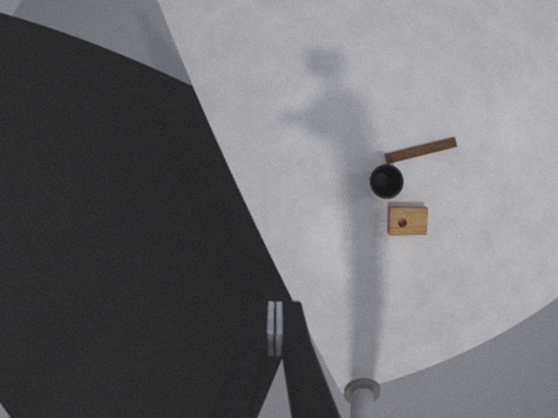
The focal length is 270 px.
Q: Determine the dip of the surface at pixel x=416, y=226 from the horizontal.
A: 0 degrees
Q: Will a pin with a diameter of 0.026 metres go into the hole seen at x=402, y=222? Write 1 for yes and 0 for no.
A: 0
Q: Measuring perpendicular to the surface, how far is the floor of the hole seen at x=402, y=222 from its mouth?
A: 0.021 metres
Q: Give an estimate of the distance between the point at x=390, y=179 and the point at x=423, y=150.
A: 0.088 metres
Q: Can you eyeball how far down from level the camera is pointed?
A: 74 degrees
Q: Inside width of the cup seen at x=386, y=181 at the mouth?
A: 0.047 metres
